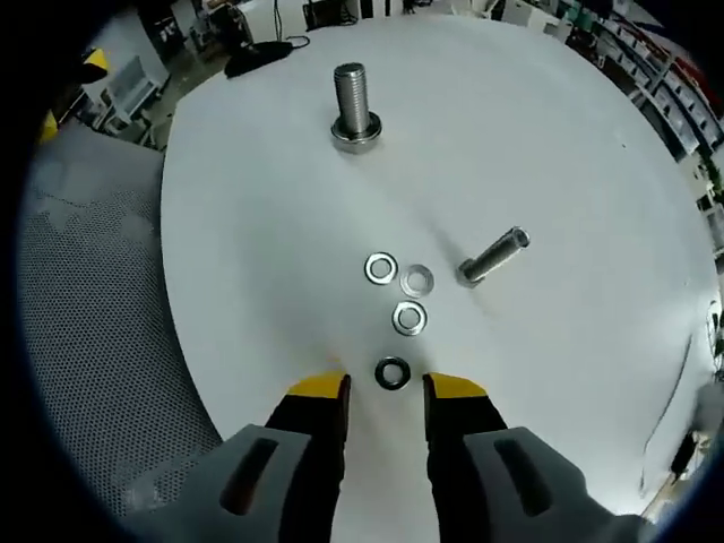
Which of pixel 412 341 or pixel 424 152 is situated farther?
pixel 424 152

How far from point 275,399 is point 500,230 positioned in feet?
0.603

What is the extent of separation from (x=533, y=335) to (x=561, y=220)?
0.097 meters

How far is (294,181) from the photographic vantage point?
0.160m

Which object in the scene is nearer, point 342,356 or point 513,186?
point 342,356

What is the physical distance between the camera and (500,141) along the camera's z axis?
0.544 feet

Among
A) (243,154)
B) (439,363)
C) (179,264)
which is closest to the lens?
(439,363)

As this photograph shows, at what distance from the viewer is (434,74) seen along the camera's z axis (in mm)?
196

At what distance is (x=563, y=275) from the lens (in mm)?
135

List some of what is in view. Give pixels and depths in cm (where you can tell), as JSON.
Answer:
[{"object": "dark washer", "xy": [393, 373], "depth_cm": 12.5}, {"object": "white table", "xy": [566, 136]}, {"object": "upright threaded stud", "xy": [355, 104], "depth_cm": 12.4}]

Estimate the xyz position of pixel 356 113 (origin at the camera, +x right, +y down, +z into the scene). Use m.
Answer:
(-0.013, -0.102, 0.132)

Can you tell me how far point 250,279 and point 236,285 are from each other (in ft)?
0.039

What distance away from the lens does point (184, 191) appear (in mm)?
167

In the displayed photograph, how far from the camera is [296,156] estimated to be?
0.166 metres

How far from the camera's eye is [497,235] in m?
0.144

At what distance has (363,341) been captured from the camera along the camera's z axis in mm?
131

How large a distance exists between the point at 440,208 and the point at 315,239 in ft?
0.275

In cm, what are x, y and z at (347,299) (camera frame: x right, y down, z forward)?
(-1.6, 1.7, 13.7)
